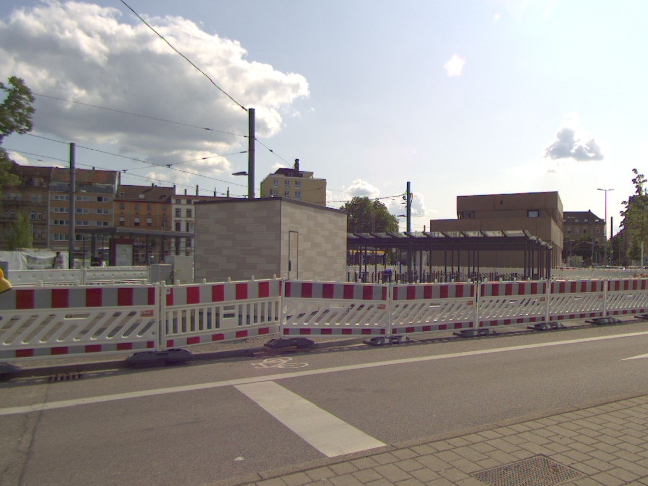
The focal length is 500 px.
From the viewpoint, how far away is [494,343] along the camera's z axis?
27.7 ft

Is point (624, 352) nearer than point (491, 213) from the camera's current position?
Yes

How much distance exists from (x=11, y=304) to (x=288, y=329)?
3955 millimetres

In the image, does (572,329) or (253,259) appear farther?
(253,259)

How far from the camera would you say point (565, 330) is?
10.1 m

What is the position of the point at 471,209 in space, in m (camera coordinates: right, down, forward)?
(14.19, -3.08, 47.06)

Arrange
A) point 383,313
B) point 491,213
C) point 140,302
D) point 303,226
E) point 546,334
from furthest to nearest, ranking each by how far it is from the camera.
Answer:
1. point 491,213
2. point 383,313
3. point 303,226
4. point 546,334
5. point 140,302

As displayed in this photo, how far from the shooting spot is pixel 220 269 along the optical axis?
42.0 feet

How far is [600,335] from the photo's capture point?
926 centimetres

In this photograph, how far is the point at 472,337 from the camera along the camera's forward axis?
372 inches

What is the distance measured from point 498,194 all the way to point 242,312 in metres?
38.5

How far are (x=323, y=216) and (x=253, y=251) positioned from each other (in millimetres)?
2685

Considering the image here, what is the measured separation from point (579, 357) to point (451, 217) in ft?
106

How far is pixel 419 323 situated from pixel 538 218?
97.2 ft

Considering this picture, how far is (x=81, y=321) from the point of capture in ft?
40.1

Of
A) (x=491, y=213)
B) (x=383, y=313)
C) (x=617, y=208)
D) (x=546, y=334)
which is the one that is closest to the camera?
(x=546, y=334)

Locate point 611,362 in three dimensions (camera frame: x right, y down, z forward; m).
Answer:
(3.95, 1.58, 6.58)

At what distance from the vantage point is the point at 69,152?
26.2 meters

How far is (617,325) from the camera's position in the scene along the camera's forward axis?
10.8m

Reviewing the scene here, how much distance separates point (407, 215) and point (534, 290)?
25.5m

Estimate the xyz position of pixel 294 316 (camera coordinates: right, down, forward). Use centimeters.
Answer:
(-76, 180, 1267)

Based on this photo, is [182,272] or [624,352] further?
[182,272]

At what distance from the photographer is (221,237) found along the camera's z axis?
42.0 ft
